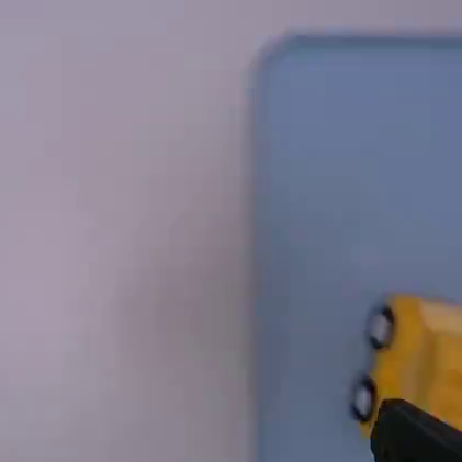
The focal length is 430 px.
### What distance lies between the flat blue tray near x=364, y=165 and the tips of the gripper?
0.268 m.

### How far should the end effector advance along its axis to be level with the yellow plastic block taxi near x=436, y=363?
0.131 m.

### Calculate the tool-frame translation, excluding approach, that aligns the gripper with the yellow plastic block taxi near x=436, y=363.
0.156 m to the right, then 0.087 m down.

